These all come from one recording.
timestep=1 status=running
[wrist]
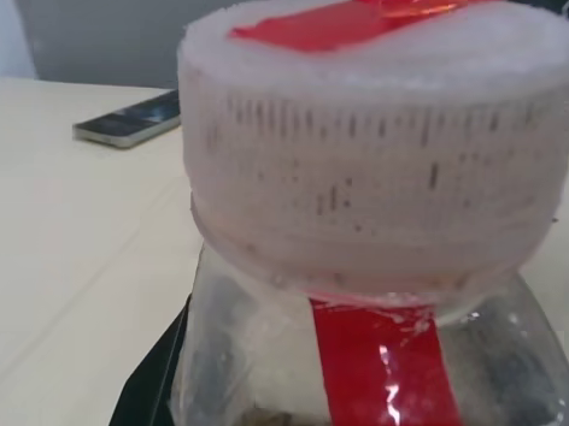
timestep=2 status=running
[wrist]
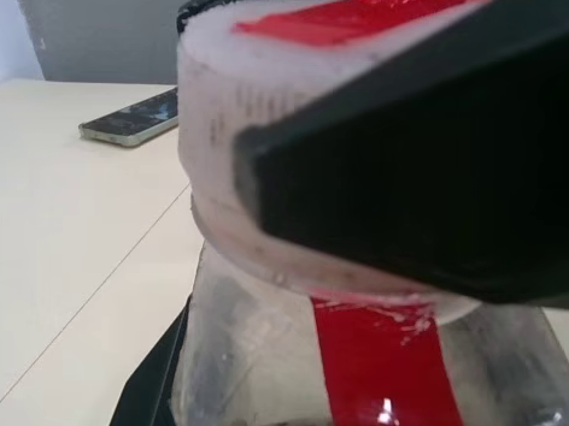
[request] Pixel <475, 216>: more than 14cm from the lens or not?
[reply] nope
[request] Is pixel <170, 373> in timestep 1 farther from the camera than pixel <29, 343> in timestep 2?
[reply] nope
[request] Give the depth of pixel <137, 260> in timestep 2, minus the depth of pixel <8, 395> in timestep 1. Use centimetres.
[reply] 8.9
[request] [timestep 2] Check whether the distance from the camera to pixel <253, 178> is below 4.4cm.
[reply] nope
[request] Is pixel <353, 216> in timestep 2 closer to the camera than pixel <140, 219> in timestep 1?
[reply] yep
